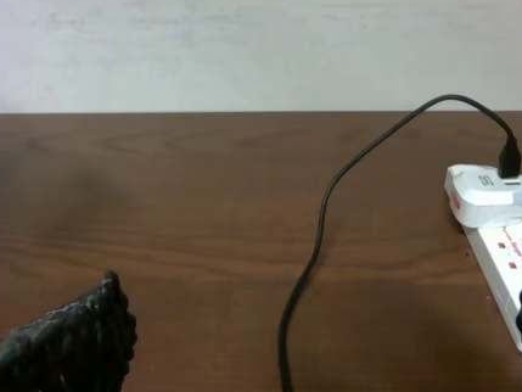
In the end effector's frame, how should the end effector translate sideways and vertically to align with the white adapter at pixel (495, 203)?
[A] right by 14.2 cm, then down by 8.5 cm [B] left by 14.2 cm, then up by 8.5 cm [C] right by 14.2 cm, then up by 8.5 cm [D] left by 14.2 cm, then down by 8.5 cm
[A] right by 14.2 cm, then down by 8.5 cm
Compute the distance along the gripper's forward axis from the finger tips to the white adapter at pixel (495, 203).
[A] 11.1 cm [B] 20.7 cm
[B] 20.7 cm
